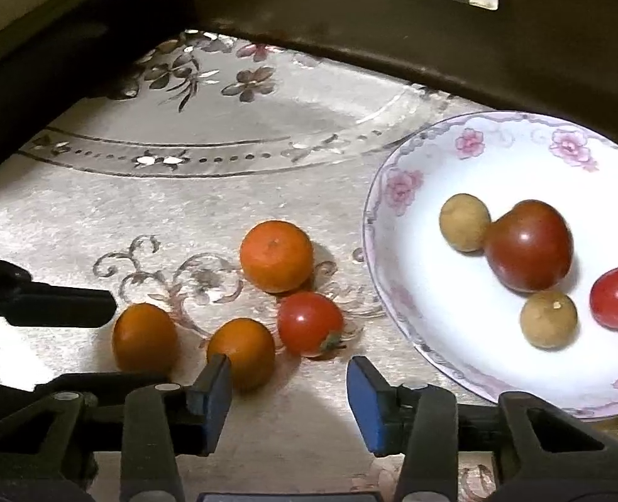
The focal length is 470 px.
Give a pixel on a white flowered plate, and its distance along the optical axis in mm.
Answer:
(617, 176), 226 mm

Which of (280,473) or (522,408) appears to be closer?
(522,408)

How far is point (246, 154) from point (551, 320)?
207 millimetres

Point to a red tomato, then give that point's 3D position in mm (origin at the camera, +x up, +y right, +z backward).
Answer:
(309, 323), at (-31, 0, -196)

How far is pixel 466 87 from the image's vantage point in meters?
0.298

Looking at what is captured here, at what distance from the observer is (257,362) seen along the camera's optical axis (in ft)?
0.615

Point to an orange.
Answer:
[241,353]

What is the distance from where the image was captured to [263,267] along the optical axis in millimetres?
216

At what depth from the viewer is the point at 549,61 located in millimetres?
247

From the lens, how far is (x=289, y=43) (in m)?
0.357

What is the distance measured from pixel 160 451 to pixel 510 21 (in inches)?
11.39

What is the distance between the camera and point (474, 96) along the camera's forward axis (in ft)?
0.984

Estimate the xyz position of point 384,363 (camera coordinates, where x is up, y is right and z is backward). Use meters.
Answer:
(-0.051, 0.034, -0.205)

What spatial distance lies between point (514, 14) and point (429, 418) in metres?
0.257

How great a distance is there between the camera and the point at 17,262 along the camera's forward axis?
25.3cm

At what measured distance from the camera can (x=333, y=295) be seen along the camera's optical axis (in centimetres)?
22.9

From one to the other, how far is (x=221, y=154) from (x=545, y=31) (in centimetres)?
22.2

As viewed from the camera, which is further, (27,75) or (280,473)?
(27,75)

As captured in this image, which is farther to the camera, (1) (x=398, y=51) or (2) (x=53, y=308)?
(1) (x=398, y=51)

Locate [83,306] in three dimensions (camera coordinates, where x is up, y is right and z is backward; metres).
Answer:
(-0.023, -0.094, -0.178)
